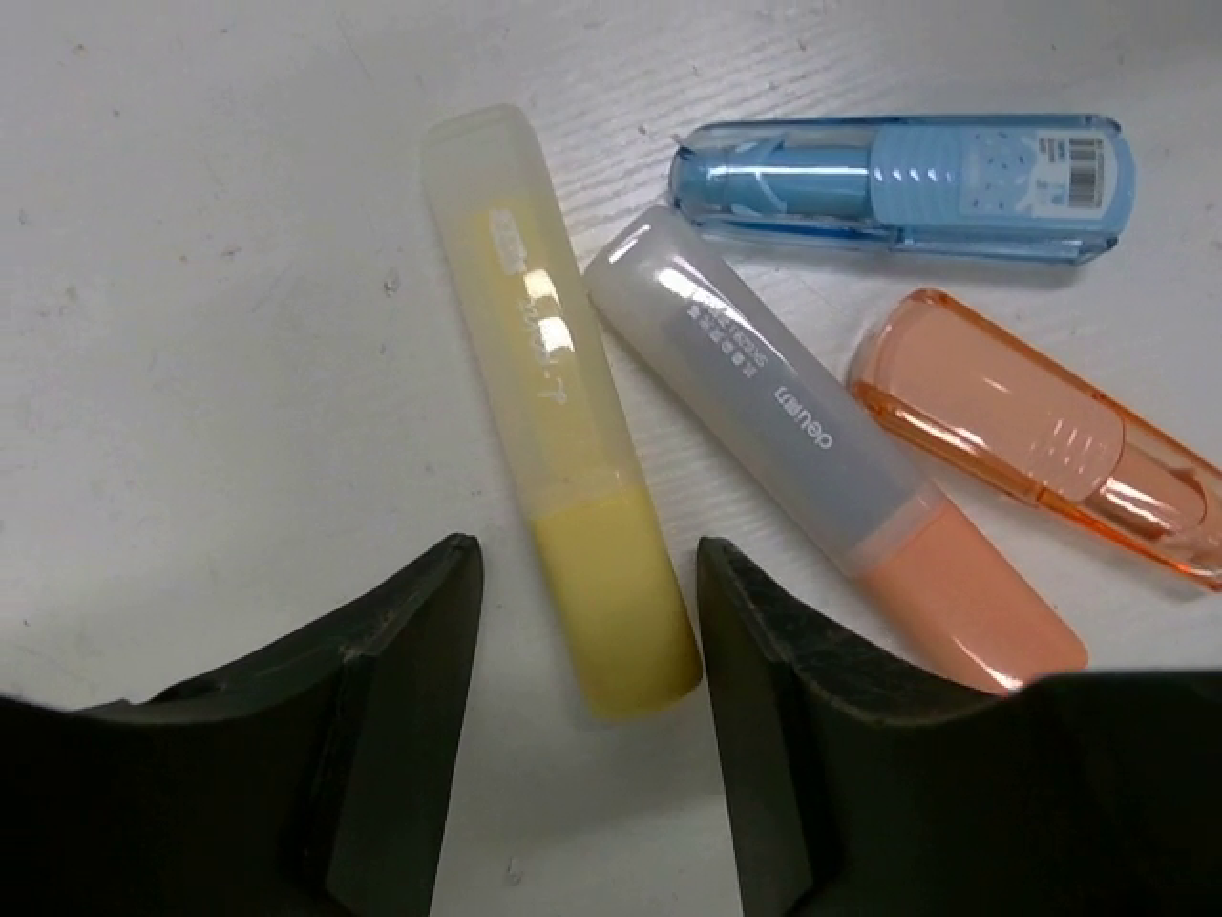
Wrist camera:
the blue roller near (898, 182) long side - 3.4 in.
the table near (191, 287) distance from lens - 6.1 in.
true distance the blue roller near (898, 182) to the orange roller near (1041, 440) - 2.1 in.
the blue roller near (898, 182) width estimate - 1.0 in.
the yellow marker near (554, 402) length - 4.9 in.
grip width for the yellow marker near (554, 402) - 1.0 in.
